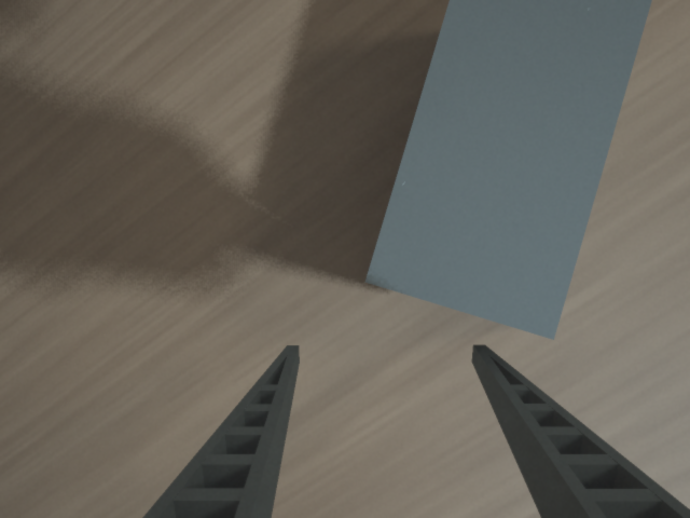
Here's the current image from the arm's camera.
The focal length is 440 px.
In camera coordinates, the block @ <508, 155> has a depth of 11 cm.
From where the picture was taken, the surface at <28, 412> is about 20 cm away.
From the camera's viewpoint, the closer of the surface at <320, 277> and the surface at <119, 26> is the surface at <320, 277>.
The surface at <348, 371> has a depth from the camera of 17 cm.
